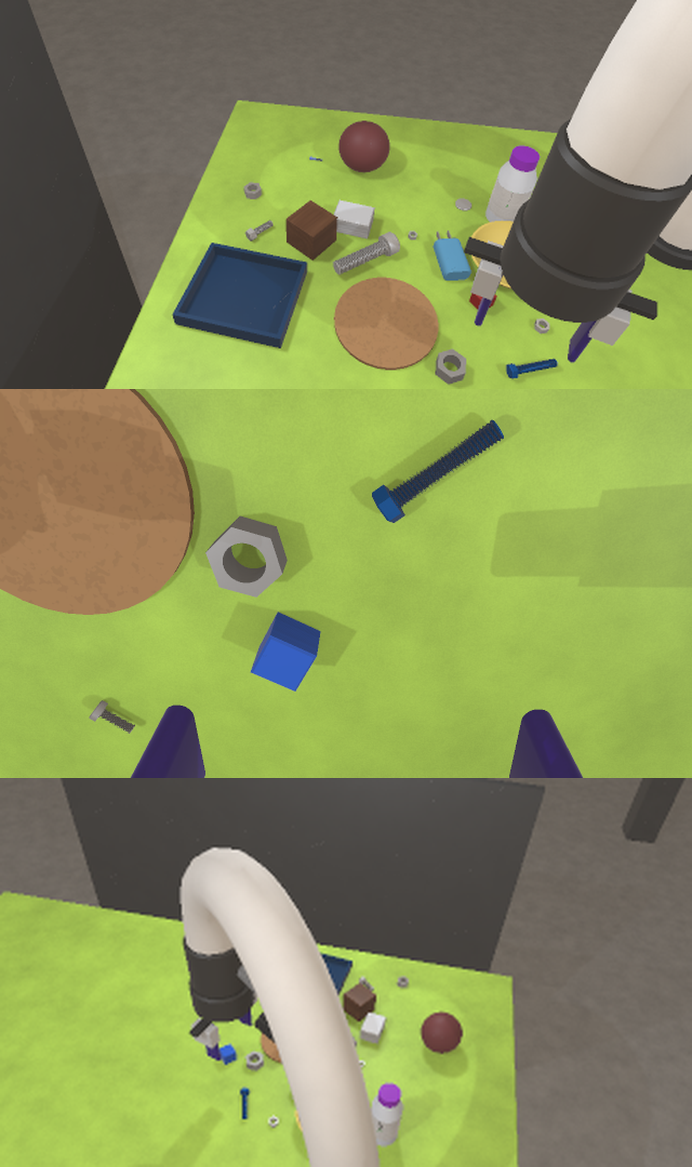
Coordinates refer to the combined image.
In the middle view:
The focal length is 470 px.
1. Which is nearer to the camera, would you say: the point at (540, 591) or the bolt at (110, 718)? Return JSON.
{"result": "point at (540, 591)"}
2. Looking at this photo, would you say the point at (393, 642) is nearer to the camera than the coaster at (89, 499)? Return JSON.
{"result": false}
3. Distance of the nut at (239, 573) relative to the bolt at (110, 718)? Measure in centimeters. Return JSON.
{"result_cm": 10.4}
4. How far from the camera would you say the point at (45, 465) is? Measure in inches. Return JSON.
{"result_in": 6.8}
